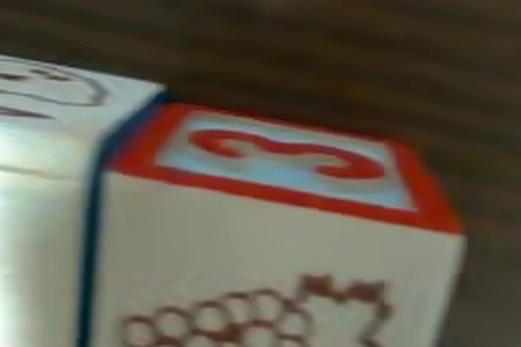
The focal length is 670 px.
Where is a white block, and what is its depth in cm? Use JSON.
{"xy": [282, 235], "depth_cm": 5.5}
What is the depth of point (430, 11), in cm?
7.2
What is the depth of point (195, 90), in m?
0.08
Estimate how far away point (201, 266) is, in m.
0.06
